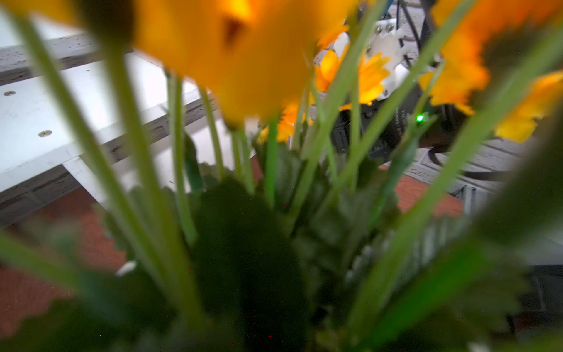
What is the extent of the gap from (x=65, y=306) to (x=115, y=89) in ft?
0.20

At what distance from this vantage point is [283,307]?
6.6cm

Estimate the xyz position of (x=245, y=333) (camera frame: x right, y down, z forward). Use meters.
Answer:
(-0.010, 0.046, 0.063)

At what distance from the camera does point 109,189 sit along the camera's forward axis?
61 mm

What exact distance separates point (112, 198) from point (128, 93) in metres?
0.03

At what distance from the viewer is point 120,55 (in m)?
0.04

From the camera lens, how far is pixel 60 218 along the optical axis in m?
0.38

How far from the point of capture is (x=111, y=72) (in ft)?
0.14

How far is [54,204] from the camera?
401 mm

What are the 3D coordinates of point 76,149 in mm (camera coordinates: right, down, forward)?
(-157, -22, 153)

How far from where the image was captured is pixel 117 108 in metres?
0.05

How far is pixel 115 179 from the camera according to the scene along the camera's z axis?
0.06 meters

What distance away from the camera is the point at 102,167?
0.06m

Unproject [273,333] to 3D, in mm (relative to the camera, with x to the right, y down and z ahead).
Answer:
(-1, 47, 64)
